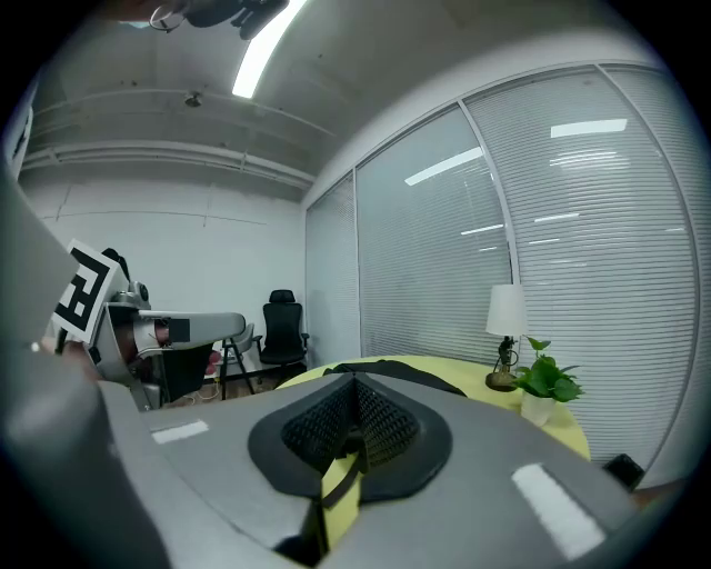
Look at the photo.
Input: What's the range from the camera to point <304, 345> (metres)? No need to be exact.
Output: 1.96 metres
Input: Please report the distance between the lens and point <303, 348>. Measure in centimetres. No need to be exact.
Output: 196 centimetres
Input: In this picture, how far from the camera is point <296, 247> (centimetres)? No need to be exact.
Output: 238 centimetres
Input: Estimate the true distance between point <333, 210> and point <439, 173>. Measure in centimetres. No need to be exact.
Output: 119 centimetres
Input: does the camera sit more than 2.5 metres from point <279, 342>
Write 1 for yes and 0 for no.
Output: 0
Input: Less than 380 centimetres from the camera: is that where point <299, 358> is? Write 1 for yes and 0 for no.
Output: 1
